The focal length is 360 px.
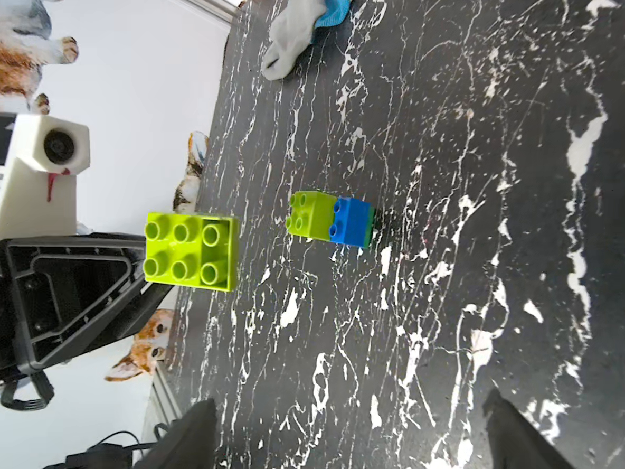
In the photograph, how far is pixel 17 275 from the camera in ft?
0.632

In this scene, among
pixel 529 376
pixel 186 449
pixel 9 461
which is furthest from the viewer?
pixel 9 461

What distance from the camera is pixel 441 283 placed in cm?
22.0

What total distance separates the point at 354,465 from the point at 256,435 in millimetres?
167

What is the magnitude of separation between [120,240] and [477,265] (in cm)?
19.4

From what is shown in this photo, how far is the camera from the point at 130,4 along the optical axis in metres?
0.738

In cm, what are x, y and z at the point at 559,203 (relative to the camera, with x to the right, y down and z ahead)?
(12.4, -1.4, 16.5)

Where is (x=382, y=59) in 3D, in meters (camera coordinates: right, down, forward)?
(0.064, -0.147, 0.307)

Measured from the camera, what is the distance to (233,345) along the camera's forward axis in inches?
19.27

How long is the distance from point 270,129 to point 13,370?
0.378 metres

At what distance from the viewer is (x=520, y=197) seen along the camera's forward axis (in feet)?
0.600

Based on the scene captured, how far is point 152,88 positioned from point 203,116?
10.7 cm

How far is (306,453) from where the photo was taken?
31.7 cm

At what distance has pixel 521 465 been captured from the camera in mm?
77

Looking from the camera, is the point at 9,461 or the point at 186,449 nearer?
the point at 186,449

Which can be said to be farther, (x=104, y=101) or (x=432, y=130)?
(x=104, y=101)

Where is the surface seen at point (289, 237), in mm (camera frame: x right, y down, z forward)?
(-24, 2, 404)

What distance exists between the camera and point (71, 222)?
251mm

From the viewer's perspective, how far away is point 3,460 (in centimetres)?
72.0

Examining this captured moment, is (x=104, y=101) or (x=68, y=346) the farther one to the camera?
(x=104, y=101)

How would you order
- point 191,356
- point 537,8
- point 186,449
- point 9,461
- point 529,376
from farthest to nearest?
point 9,461, point 191,356, point 537,8, point 529,376, point 186,449

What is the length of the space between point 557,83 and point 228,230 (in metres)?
0.183

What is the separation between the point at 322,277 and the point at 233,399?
0.731ft
